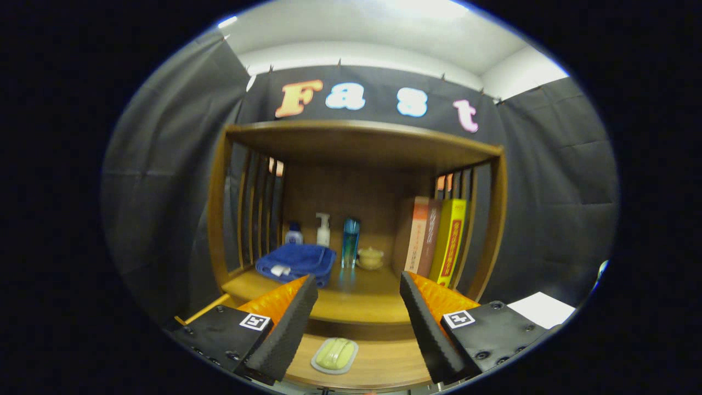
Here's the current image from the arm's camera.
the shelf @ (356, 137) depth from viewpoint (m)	0.33
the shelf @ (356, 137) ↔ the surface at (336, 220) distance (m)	0.37
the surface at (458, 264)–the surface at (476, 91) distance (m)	1.53
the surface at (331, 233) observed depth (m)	0.63
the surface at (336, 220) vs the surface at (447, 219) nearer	surface at (447, 219)
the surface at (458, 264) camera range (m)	0.36
